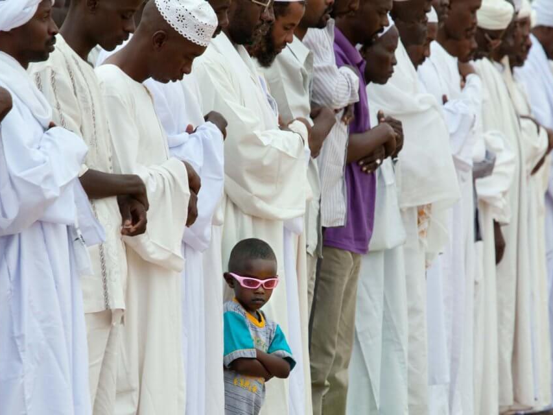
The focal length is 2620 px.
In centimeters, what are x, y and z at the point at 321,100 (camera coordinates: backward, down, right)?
(-1202, -49, 21)

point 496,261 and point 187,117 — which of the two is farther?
point 496,261

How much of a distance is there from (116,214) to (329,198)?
3629mm

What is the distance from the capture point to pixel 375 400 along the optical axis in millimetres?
13327

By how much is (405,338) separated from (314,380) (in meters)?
1.40

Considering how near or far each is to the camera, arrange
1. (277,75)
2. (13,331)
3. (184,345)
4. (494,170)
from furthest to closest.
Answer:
1. (494,170)
2. (277,75)
3. (184,345)
4. (13,331)

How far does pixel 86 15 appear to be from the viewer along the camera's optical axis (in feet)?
28.9

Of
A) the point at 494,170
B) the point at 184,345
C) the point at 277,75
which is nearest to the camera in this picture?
the point at 184,345

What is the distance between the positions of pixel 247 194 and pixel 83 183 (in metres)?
2.17

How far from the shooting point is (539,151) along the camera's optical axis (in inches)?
682

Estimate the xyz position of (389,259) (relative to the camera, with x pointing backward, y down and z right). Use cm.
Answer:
(-1348, 27, 58)

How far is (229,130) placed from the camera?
1035cm

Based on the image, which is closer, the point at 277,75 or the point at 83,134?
the point at 83,134

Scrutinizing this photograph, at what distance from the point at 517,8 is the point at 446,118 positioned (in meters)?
3.30

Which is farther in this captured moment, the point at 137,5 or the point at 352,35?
the point at 352,35

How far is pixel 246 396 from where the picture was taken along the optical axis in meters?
10.2

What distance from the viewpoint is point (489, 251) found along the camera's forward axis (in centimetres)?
1637

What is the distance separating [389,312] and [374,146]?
1.43 m

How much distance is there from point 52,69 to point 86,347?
0.92m

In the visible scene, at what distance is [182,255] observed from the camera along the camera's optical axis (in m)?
9.31

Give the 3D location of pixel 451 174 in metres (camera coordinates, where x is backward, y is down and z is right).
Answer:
(-13.70, -0.17, 0.91)

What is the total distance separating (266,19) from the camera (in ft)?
35.2

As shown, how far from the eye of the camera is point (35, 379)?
765cm
